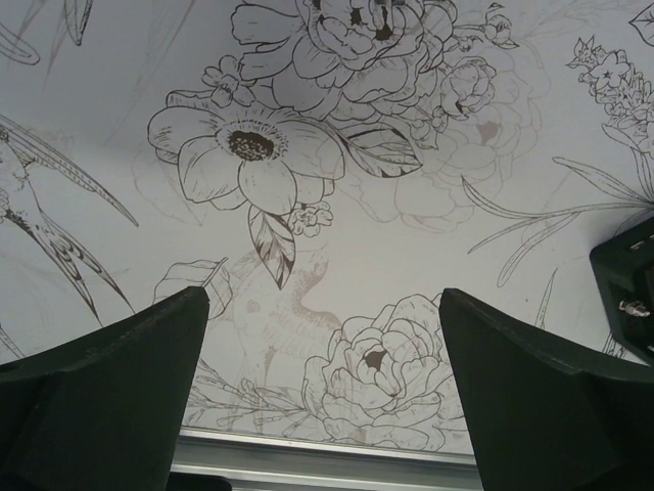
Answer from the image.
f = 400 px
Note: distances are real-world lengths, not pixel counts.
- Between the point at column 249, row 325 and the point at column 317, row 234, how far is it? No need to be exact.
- About 7 cm, straight-line.
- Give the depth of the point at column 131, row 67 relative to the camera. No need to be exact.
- The point at column 131, row 67 sits about 19 cm away.
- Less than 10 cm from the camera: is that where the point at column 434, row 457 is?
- Nope.
